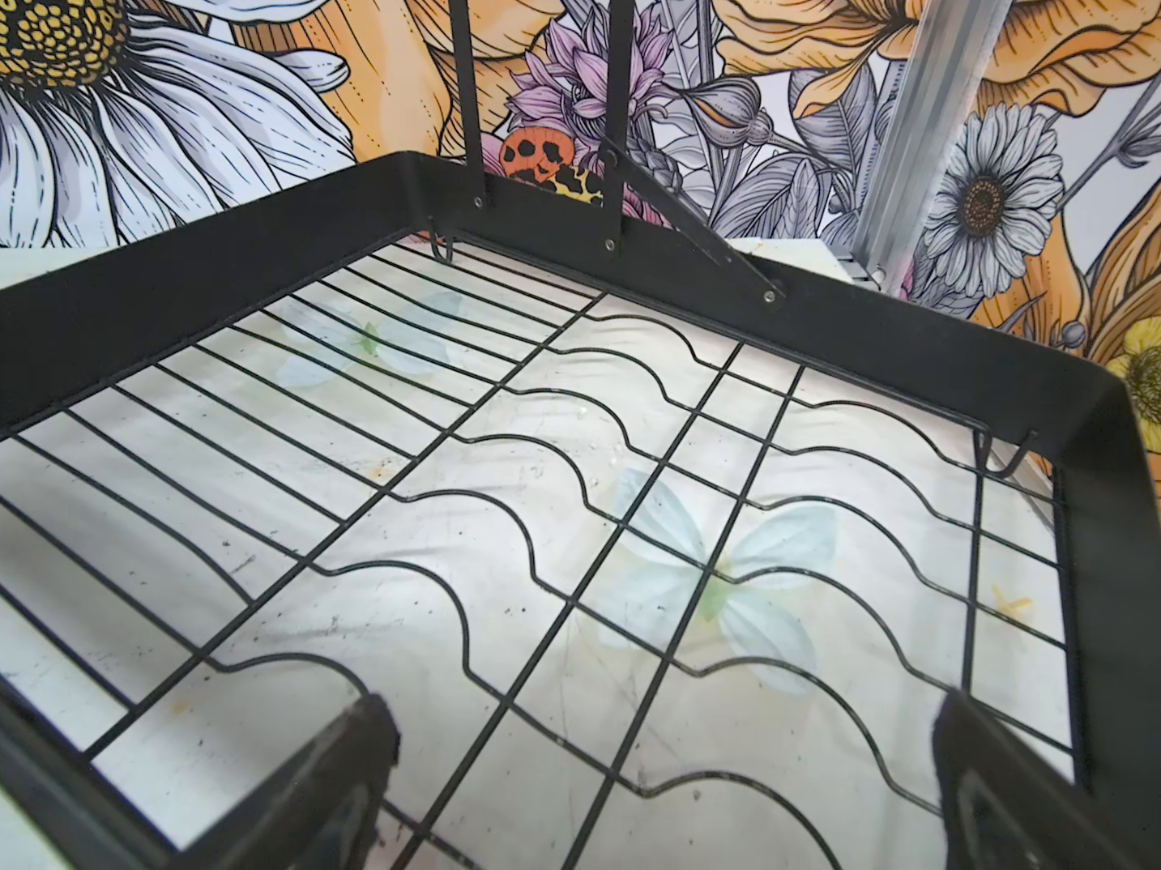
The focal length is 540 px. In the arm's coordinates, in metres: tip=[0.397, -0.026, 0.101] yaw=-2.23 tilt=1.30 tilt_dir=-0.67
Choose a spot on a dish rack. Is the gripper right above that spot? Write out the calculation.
Dish rack: at (431, 456)
Going straight down, the gripper lands at: (636, 861)
Error right in the picture ≈ -0.099 m
Error up in the picture ≈ 0.139 m
Picture right, in the arm's axes = (cos(yaw), sin(yaw)) = (cos(-2.23), sin(-2.23)) = (-0.612, -0.790)
Picture up, in the arm's axes = (-sin(yaw), cos(yaw)) = (0.790, -0.612)
Move = error right × picture right + error up × picture up = -0.099 × (-0.612, -0.790) + 0.139 × (0.790, -0.612) = (0.170, -0.007) m
New position = tip + move = (0.397, -0.026) + (0.170, -0.007) = (0.567, -0.033) m
Distance to move = √(0.170² + (-0.007)²) = 0.170 m
Lined up (within 0.02 m)? 0.170 ≥ 0.02, so no
